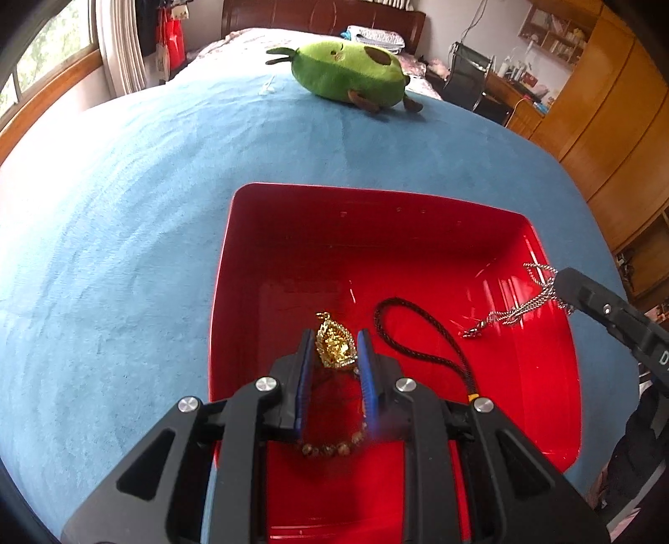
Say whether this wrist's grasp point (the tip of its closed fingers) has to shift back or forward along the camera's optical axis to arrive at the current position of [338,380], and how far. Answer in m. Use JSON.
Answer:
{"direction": "forward", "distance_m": 0.038}

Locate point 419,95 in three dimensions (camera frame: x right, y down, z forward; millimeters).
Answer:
(178, -379, 425)

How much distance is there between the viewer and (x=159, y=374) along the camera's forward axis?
0.470 ft

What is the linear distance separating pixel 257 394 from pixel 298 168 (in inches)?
9.11

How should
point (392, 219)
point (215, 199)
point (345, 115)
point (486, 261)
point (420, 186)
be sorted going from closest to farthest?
point (392, 219)
point (215, 199)
point (486, 261)
point (420, 186)
point (345, 115)

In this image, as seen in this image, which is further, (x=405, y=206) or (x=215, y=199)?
(x=215, y=199)

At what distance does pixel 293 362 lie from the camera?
3.76 inches

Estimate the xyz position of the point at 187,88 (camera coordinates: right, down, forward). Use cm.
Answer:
(-28.3, -35.9, 33.3)

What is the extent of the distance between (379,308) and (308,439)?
11.1 centimetres

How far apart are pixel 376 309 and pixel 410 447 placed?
14.2 cm

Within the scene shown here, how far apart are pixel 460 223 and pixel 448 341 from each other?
9.9cm

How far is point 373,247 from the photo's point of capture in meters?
0.213

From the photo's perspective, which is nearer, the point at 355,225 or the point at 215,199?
the point at 355,225

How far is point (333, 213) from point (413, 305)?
98 mm

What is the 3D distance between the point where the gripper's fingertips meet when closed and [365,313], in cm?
6.9

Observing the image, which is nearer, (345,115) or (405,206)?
(405,206)

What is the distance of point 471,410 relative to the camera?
0.210 feet

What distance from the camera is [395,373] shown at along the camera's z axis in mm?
91

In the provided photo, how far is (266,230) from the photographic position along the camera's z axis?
0.179 m

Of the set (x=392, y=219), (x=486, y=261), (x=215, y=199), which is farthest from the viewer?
(x=486, y=261)

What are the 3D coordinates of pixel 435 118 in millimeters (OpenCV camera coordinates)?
(181, -283, 377)

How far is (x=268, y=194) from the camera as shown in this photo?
15.3 centimetres

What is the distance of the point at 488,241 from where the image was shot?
21.6cm

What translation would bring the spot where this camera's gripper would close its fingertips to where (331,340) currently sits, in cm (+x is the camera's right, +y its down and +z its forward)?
(-0.2, -0.2, -0.5)

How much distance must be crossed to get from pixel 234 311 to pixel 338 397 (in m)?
0.090

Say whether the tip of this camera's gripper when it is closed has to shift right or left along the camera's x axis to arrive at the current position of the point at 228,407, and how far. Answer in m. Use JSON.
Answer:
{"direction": "left", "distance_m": 0.033}

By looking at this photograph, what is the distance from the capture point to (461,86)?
5.048ft
